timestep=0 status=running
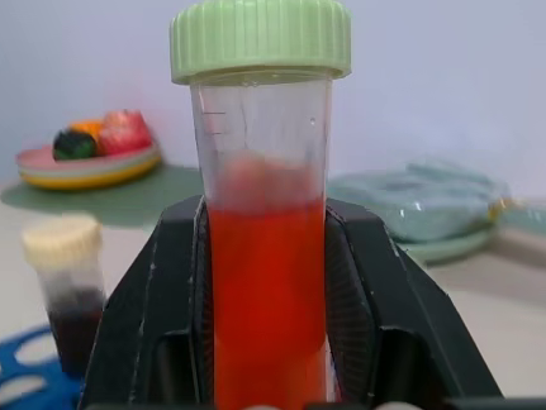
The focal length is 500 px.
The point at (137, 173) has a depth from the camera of 710 mm.
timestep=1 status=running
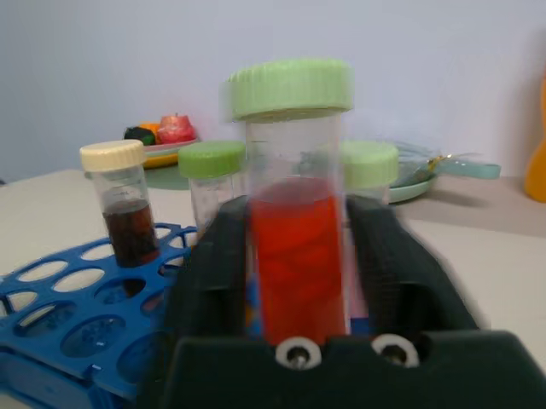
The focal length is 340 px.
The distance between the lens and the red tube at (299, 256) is 101 mm.
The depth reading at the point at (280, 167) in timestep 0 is 83 mm.
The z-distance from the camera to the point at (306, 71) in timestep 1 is 78 mm.
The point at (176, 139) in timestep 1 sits 706 mm from the camera.
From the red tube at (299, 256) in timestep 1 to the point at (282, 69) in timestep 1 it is 53 mm.
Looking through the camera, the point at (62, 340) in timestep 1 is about 149 mm away.
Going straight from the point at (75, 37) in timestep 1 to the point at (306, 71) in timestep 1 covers 960 mm.
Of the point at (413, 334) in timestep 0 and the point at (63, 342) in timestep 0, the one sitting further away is the point at (63, 342) in timestep 0.
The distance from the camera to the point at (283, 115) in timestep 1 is 83 mm.
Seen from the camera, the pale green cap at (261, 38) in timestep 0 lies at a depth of 73 mm.
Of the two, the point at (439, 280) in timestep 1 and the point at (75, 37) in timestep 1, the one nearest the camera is the point at (439, 280) in timestep 1.
